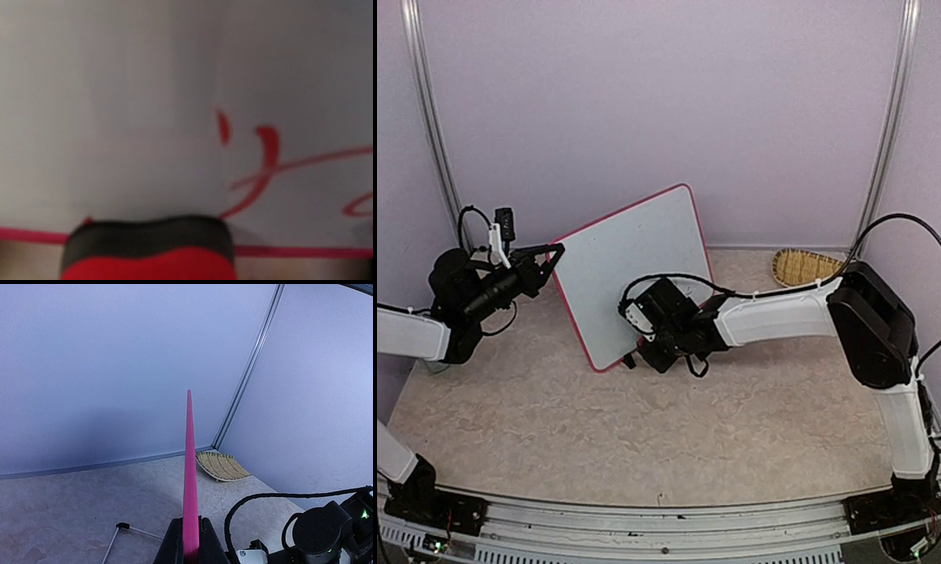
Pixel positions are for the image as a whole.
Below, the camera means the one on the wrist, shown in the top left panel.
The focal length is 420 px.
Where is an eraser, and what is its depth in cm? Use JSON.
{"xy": [147, 271], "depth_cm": 7.8}
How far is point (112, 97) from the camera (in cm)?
6.6
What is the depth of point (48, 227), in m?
0.097
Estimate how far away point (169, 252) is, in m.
0.078
